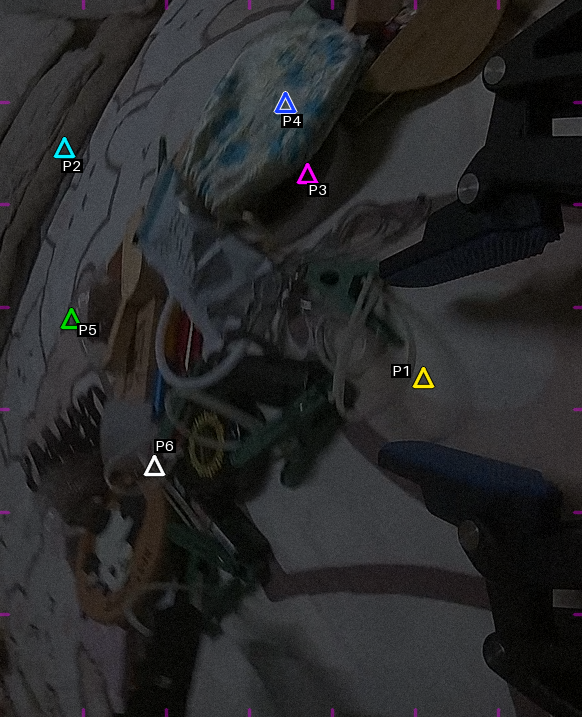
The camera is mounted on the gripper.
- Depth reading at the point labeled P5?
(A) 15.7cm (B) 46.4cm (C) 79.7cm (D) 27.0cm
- B
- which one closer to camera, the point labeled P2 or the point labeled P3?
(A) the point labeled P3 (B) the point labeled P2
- A
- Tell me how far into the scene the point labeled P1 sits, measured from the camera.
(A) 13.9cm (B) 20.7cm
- A
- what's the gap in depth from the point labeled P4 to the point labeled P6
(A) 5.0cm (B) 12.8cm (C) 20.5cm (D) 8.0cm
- A
